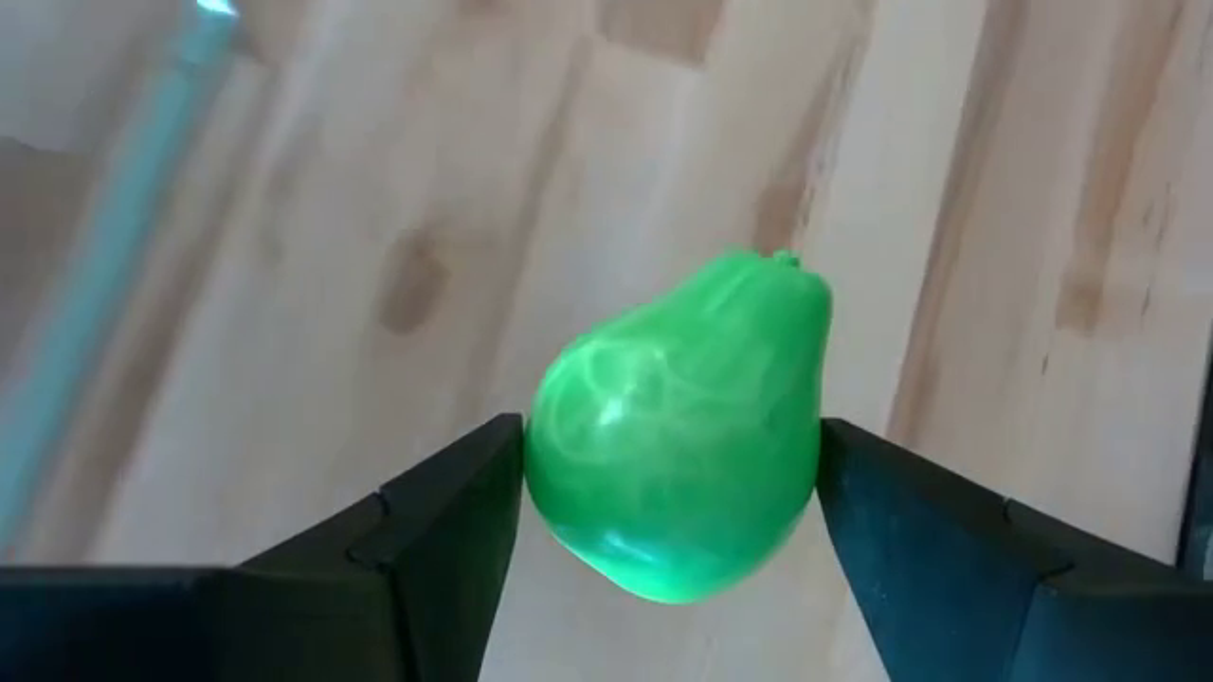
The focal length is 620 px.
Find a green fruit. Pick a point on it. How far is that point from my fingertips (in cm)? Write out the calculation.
Where the fingertips would meet: pixel (667, 453), depth ≈ 11.0 cm
Green fruit: pixel (675, 425), depth ≈ 8.7 cm
Forward = object depth − fingertip depth = 8.7 − 11.0 = -2.3 cm
Right of the fingertips ≈ -0.1 cm
Down from the fingertips ≈ -0.8 cm
Distance = √(forward² + right² + down²) = √((-2.3)² + (-0.1)² + (-0.8)²) = 2.4 cm
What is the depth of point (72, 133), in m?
0.20
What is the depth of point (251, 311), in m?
0.19
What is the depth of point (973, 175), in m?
0.20
